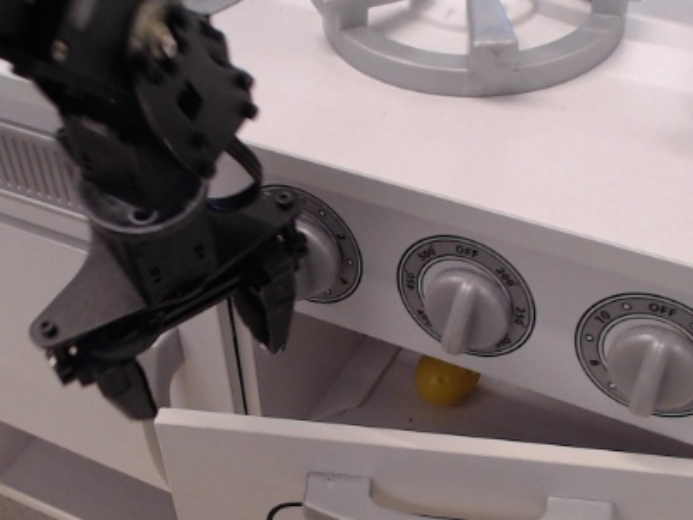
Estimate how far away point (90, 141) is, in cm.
29.0
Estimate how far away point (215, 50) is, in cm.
29.2
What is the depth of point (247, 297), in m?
0.40
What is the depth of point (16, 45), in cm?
22.9
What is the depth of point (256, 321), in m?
0.41
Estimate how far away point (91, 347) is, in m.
0.35
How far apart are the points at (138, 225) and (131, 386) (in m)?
0.08
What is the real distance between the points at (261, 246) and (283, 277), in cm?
1.3
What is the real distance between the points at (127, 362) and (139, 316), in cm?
1.9
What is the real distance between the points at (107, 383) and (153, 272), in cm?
4.9
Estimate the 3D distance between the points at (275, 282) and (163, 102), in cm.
11.3
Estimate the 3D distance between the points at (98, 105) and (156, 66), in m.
0.03
